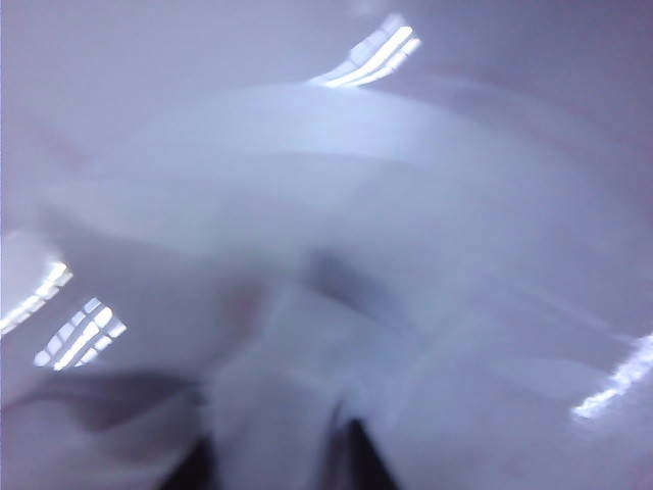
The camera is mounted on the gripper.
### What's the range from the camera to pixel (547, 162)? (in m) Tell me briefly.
Looks like 0.097m.

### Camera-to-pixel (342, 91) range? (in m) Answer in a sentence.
That's 0.093m.

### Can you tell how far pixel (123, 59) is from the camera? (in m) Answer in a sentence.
I'd say 0.093m.

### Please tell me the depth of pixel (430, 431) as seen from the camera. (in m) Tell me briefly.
Roughly 0.101m.

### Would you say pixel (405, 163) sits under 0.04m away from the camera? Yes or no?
No

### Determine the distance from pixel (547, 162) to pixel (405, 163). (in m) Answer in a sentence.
It's about 0.030m.

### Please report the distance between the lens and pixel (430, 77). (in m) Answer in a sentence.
I'd say 0.094m.

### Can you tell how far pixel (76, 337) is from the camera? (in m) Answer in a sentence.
It's about 0.094m away.

